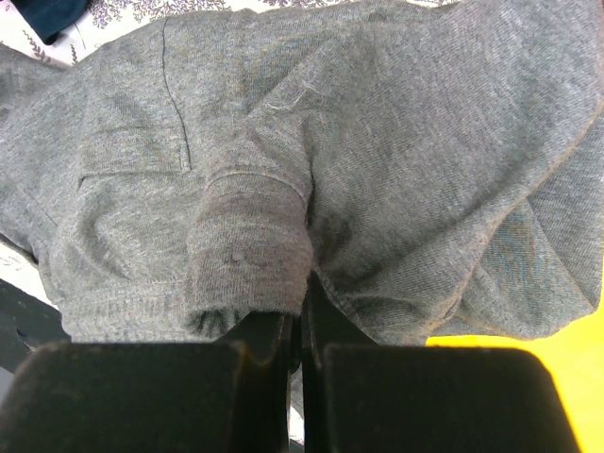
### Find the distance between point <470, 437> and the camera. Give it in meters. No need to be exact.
0.03 m

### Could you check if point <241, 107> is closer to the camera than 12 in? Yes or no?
yes

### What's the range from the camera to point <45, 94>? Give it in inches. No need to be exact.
7 in

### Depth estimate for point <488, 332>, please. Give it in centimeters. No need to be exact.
16 cm

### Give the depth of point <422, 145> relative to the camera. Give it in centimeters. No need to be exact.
15 cm

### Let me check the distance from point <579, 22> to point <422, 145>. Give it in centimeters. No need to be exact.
6 cm

